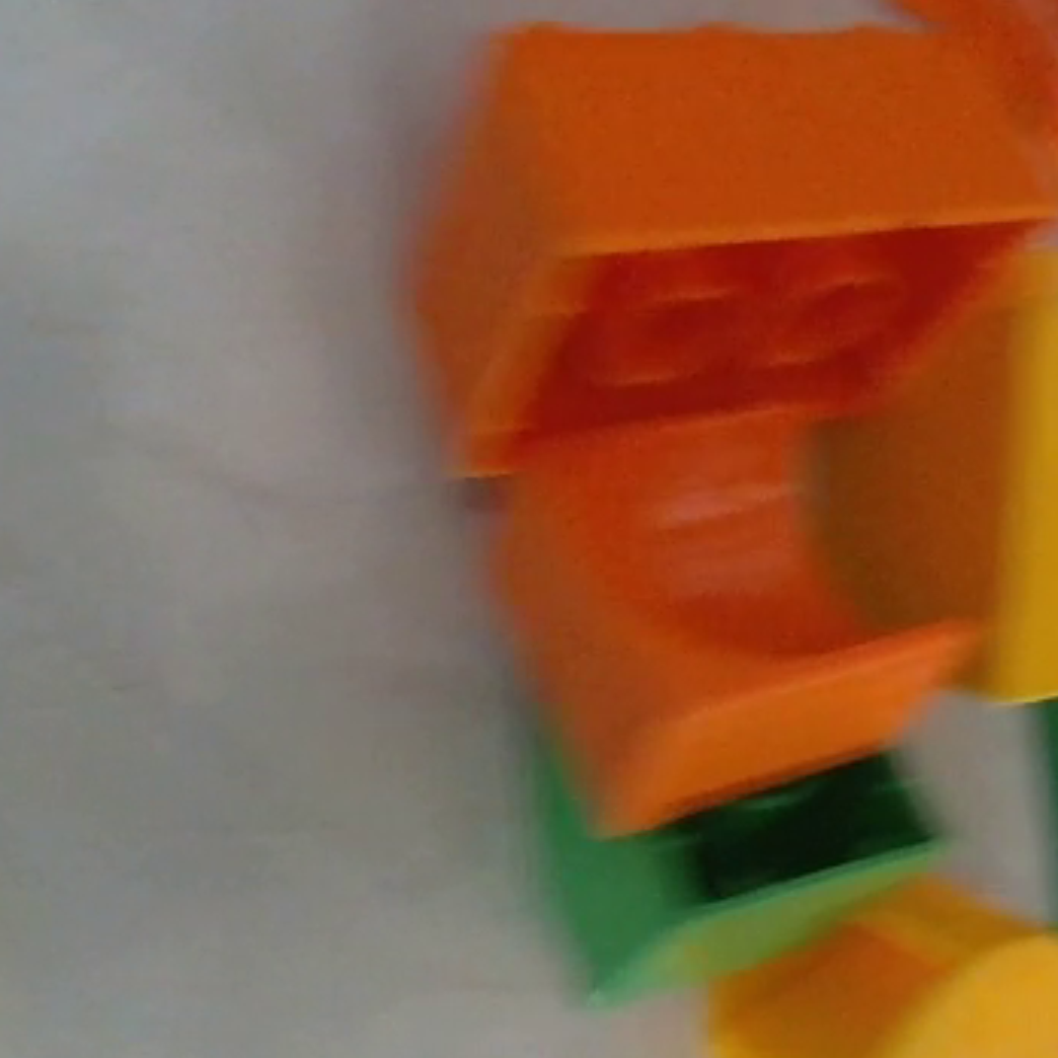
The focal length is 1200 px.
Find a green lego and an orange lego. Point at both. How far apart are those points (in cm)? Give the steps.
Green lego: pixel (688, 901), depth: about 10.8 cm
Orange lego: pixel (694, 223), depth: about 8.4 cm
Offset in the image plane: about 5.2 cm
Depth offset = 10.8 - 8.4 = 2.4 cm
Straight-line distance = sqrt(offset in the image plane^2 + depth offset^2) = sqrt(5.2^2 + 2.4^2) = 5.7 cm
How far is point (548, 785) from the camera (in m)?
0.13
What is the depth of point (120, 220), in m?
0.10
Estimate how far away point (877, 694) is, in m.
0.10
